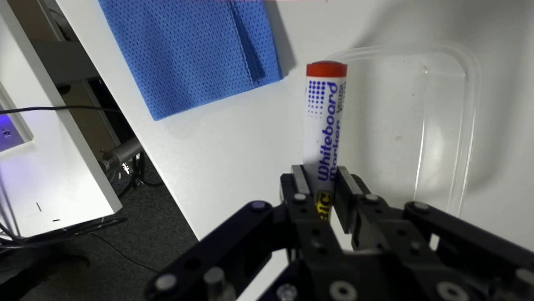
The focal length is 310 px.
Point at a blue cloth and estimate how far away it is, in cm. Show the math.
Position in the image: (192, 54)
Edge pixels: (125, 61), (267, 14)
Size in the image = √((267 - 125)² + (61 - 14)²) = 150 px
Actual size ≈ 12.9 cm
Depth = focal length × actual size / size in the image = 310 × 12.9 / 150 = 26.7 cm
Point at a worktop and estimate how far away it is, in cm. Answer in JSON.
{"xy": [241, 142], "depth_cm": 29.8}
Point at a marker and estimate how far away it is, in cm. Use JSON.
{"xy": [323, 125], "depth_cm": 14.9}
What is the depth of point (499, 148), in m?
0.27
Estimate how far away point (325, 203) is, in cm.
16.1
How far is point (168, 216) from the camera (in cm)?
154.9
